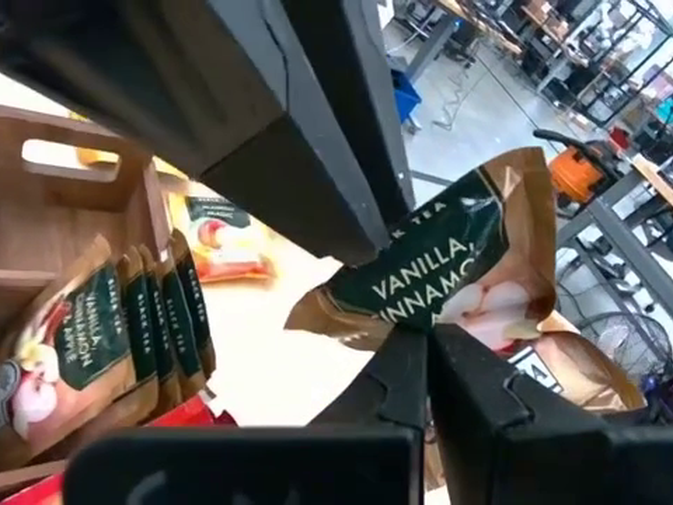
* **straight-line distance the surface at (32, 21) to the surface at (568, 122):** 252.3 in
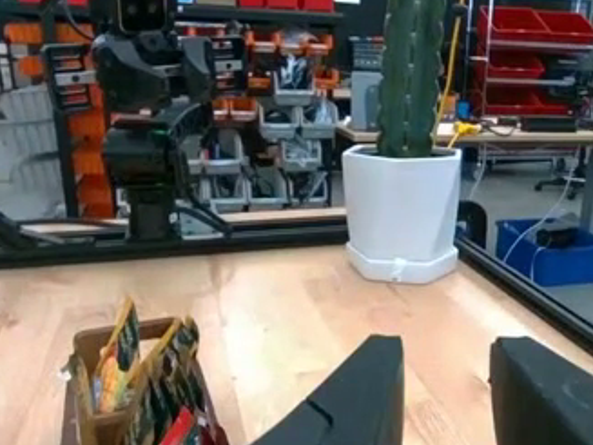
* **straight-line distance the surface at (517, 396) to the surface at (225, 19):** 87.4 in
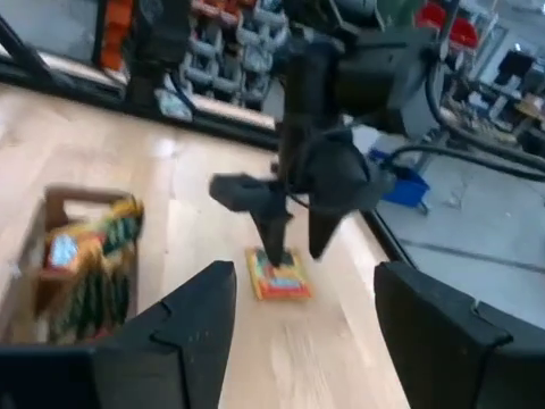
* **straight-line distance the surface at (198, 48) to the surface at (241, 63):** 10.1 in
